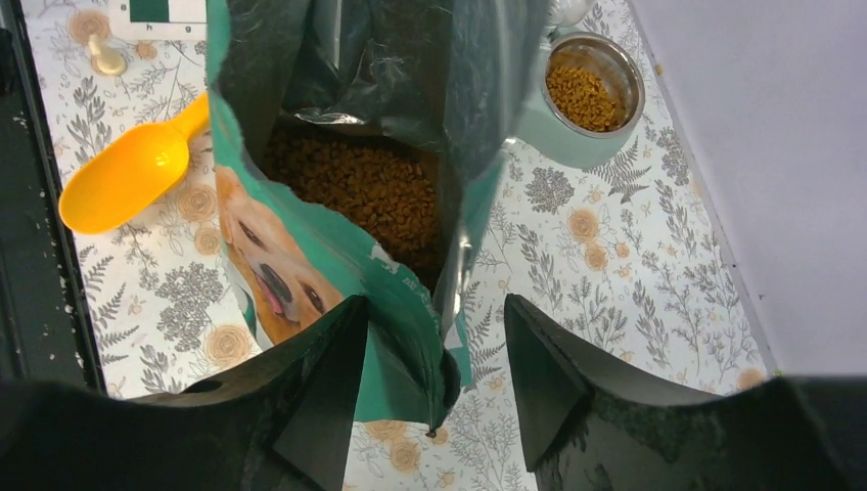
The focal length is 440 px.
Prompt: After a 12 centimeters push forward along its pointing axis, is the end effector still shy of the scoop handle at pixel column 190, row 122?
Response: Yes.

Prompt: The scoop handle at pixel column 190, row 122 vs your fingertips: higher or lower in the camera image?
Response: Higher.

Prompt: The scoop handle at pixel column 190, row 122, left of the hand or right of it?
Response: Left.

